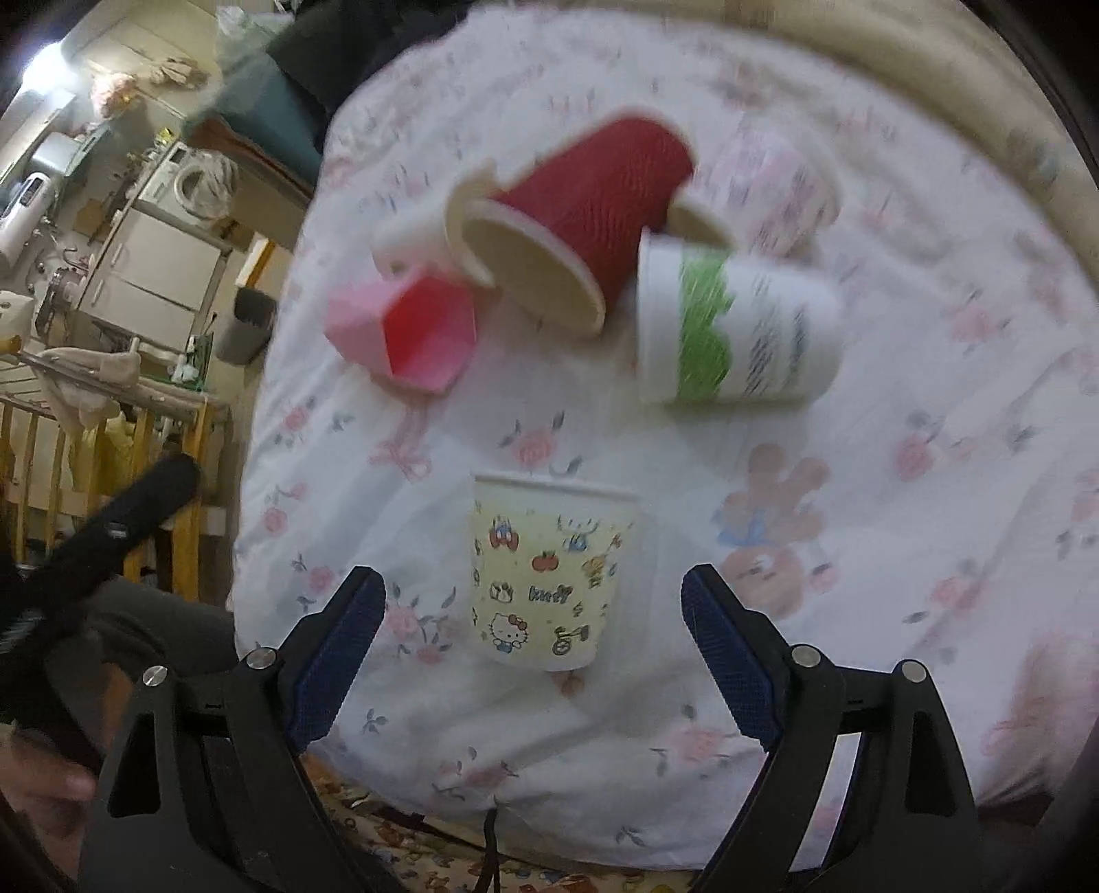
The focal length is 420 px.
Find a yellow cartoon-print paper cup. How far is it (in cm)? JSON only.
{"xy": [553, 573], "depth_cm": 14.1}
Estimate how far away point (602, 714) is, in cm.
16.1
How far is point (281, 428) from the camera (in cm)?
28.9
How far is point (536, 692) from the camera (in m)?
0.179
